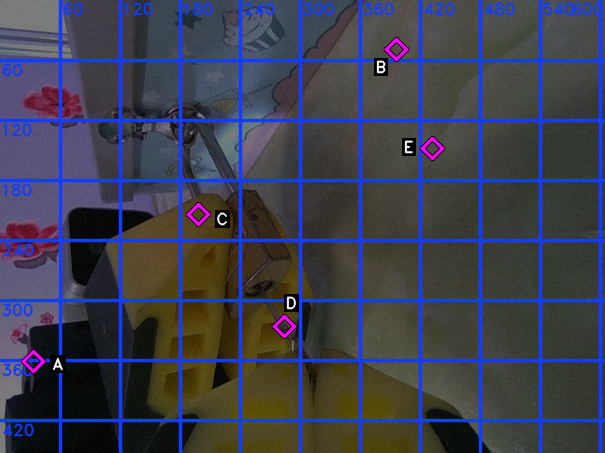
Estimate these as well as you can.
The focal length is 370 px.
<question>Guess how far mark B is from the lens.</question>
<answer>3.7 inches.</answer>
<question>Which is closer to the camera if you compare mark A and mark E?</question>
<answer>Mark E.</answer>
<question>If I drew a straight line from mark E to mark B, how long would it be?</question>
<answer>1.1 inches.</answer>
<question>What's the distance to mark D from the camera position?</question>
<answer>4.6 inches.</answer>
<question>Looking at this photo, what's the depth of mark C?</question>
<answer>4.1 inches.</answer>
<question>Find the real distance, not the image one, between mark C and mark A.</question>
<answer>3.2 inches.</answer>
